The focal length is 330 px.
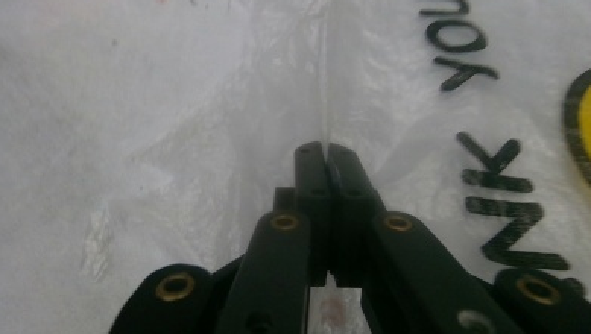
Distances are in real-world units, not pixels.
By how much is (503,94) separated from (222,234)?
123 mm

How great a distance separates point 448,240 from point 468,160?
1.23 inches

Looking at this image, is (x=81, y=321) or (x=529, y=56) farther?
(x=529, y=56)

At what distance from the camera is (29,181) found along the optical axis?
11.6cm

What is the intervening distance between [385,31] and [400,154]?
0.224ft

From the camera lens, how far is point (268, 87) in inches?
5.31

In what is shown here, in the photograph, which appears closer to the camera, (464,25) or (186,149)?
(186,149)

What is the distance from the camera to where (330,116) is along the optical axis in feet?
0.382

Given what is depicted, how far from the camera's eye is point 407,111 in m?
0.128

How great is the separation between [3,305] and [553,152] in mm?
187

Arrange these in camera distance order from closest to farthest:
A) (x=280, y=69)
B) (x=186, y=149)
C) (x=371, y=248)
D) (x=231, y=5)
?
(x=371, y=248) < (x=186, y=149) < (x=280, y=69) < (x=231, y=5)

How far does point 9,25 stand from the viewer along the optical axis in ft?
0.517

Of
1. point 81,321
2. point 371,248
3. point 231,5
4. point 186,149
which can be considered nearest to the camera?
point 371,248

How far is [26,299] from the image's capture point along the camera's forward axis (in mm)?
97

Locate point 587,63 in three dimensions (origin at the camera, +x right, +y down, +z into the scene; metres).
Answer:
(0.126, -0.045, 0.141)

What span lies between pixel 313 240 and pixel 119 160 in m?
0.082

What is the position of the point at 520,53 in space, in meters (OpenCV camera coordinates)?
(0.100, -0.050, 0.145)

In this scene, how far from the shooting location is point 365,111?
0.421ft

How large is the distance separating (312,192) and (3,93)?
0.464 feet

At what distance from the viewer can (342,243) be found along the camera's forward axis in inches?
3.08

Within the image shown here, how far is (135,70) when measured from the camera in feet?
0.466

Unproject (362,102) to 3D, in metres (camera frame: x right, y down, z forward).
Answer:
(0.026, -0.026, 0.130)

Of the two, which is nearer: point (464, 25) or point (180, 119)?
point (180, 119)
